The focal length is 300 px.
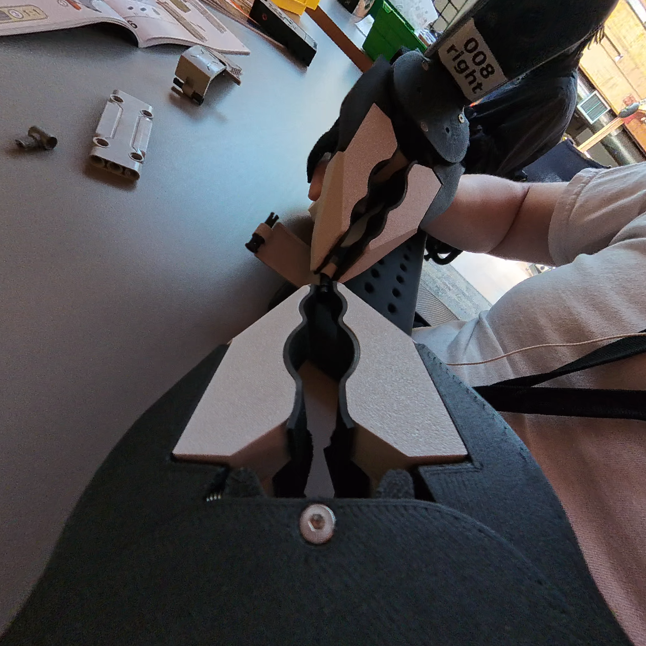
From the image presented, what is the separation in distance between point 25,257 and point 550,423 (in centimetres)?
27.6

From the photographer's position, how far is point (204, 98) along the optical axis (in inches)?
10.09

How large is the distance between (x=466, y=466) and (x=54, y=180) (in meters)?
0.204

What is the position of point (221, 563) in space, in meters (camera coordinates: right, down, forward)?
(-0.015, 0.036, 0.047)

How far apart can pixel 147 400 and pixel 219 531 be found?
0.090 m

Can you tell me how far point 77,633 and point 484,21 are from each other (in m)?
0.257

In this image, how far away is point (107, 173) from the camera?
0.163 meters

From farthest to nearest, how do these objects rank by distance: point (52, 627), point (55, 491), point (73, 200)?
point (73, 200) > point (55, 491) > point (52, 627)

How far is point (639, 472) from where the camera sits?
0.479 feet

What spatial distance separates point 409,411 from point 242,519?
4.3cm

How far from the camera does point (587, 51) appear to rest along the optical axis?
4.528m

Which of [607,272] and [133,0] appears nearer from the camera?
[607,272]

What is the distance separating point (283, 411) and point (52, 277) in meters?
0.120

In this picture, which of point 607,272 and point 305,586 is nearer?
point 305,586

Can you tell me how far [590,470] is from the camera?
157 millimetres

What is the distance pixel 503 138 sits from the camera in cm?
95.8

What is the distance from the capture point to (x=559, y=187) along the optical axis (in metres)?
0.339

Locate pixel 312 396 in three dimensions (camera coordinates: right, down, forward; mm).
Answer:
(-6, 40, 170)

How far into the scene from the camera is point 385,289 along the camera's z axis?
0.232 meters

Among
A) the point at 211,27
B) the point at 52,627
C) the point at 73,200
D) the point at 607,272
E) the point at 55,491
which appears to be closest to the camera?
the point at 52,627

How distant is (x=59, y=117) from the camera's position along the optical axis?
16.3 centimetres

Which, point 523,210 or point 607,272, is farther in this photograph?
point 523,210

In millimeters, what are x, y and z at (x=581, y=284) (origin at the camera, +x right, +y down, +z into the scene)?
(190, -29, 218)
